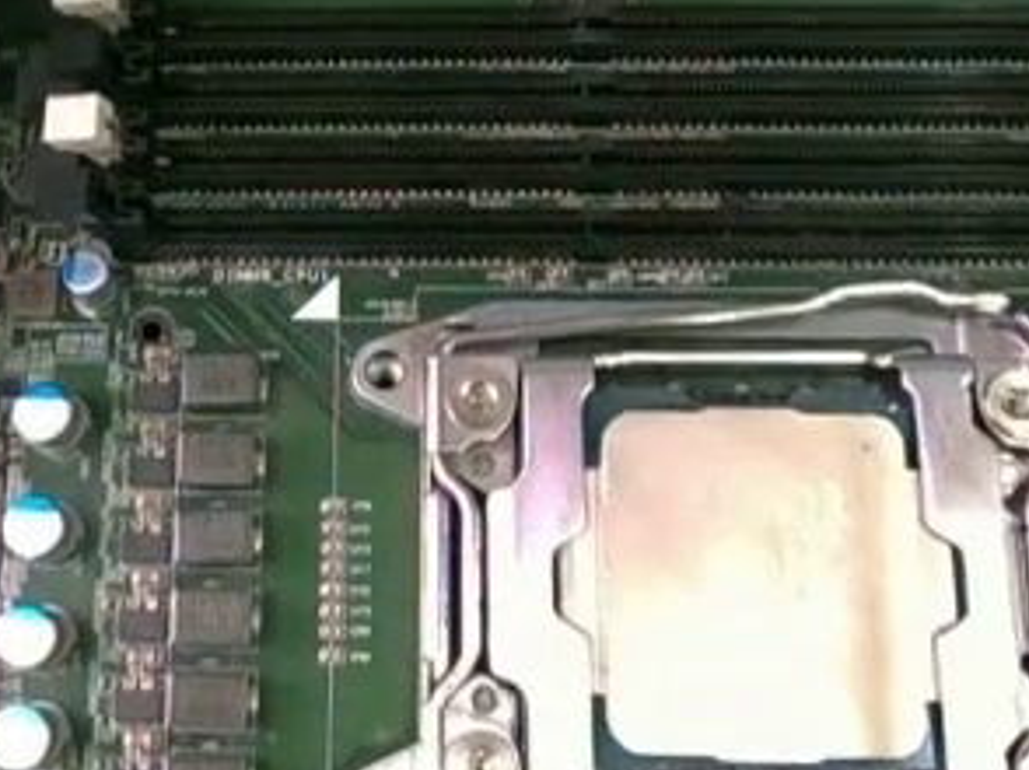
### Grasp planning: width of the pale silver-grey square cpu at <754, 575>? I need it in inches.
1.8 in

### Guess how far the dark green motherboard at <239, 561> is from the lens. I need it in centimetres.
17.8 cm

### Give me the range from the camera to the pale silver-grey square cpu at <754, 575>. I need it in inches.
6.8 in

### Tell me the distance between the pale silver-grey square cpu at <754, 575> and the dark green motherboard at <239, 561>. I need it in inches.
2.5 in

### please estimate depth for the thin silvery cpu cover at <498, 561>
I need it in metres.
0.176 m

